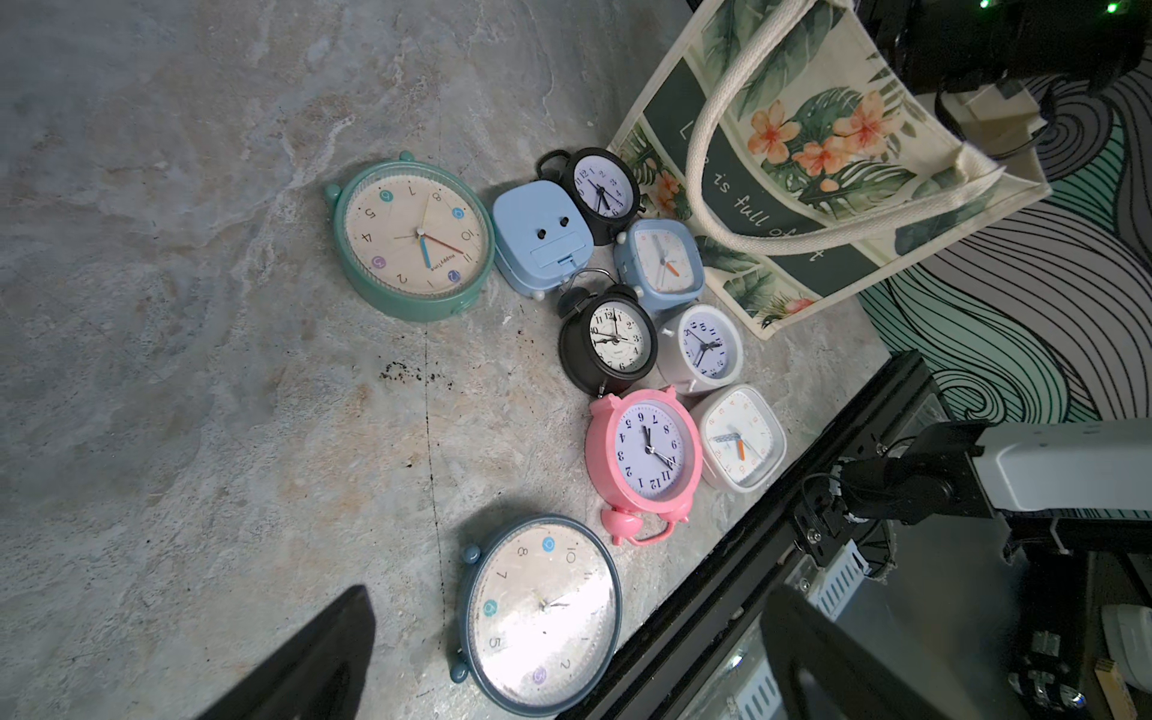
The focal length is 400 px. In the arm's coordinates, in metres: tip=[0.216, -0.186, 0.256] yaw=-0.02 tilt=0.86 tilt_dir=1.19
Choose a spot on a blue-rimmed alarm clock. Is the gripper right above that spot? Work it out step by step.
Blue-rimmed alarm clock: at (657, 256)
Spot straight below the gripper: (447, 537)
Gap right in the picture ≈ 0.196 m
Gap up in the picture ≈ 0.264 m
Picture right, in the arm's axes = (cos(yaw), sin(yaw)) = (cos(-0.02), sin(-0.02)) = (1.000, -0.020)
Picture up, in the arm's axes = (-sin(yaw), cos(yaw)) = (0.020, 1.000)
Move = gap right × picture right + gap up × picture up = 0.196 × (1.000, -0.020) + 0.264 × (0.020, 1.000) = (0.201, 0.260) m
Goal = tip + move = (0.216, -0.186) + (0.201, 0.260) = (0.417, 0.074) m
Distance to move = √(0.201² + 0.260²) = 0.329 m
Lined up (within 0.02 m)? 0.329 ≥ 0.02, so no
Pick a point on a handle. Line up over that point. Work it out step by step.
Handle: at (978, 168)
Spot straight below the gripper: (447, 537)
Gap right in the picture ≈ 0.310 m
Gap up in the picture ≈ 0.227 m
Picture right, in the arm's axes = (cos(yaw), sin(yaw)) = (cos(-0.02), sin(-0.02)) = (1.000, -0.020)
Picture up, in the arm's axes = (-sin(yaw), cos(yaw)) = (0.020, 1.000)
Move = gap right × picture right + gap up × picture up = 0.310 × (1.000, -0.020) + 0.227 × (0.020, 1.000) = (0.315, 0.221) m
Goal = tip + move = (0.216, -0.186) + (0.315, 0.221) = (0.531, 0.035) m
Distance to move = √(0.315² + 0.221²) = 0.385 m
Already lined up (within 0.02 m)? 0.385 ≥ 0.02, so no
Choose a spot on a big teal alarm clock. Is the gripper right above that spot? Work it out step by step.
Big teal alarm clock: at (414, 231)
Spot straight below the gripper: (447, 537)
Gap right in the picture ≈ -0.050 m
Gap up in the picture ≈ 0.226 m
Picture right, in the arm's axes = (cos(yaw), sin(yaw)) = (cos(-0.02), sin(-0.02)) = (1.000, -0.020)
Picture up, in the arm's axes = (-sin(yaw), cos(yaw)) = (0.020, 1.000)
Move = gap right × picture right + gap up × picture up = -0.050 × (1.000, -0.020) + 0.226 × (0.020, 1.000) = (-0.045, 0.227) m
Goal = tip + move = (0.216, -0.186) + (-0.045, 0.227) = (0.171, 0.041) m
Distance to move = √((-0.045)² + 0.227²) = 0.231 m
Lined up (within 0.02 m)? 0.231 ≥ 0.02, so no
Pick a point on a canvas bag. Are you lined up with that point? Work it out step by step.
Canvas bag: at (837, 186)
Spot straight below the gripper: (447, 537)
Gap right in the picture ≈ 0.275 m
Gap up in the picture ≈ 0.259 m
Picture right, in the arm's axes = (cos(yaw), sin(yaw)) = (cos(-0.02), sin(-0.02)) = (1.000, -0.020)
Picture up, in the arm's axes = (-sin(yaw), cos(yaw)) = (0.020, 1.000)
Move = gap right × picture right + gap up × picture up = 0.275 × (1.000, -0.020) + 0.259 × (0.020, 1.000) = (0.280, 0.254) m
Goal = tip + move = (0.216, -0.186) + (0.280, 0.254) = (0.496, 0.068) m
Distance to move = √(0.280² + 0.254²) = 0.378 m
Lined up (within 0.02 m)? 0.378 ≥ 0.02, so no
